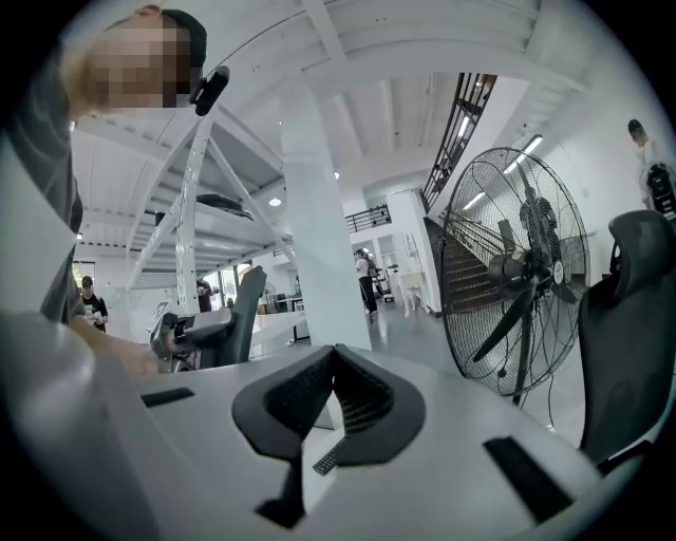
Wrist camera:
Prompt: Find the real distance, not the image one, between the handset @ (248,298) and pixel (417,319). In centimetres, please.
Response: Looks like 289.3 cm.

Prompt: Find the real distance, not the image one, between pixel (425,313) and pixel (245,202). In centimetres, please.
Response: Looks like 313.3 cm.

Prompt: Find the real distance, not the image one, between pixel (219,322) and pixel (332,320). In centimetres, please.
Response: Looks like 51.7 cm.

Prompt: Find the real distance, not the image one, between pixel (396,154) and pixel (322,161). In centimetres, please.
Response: Looks like 630.4 cm.

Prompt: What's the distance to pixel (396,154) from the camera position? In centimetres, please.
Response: About 516.2 cm from the camera.

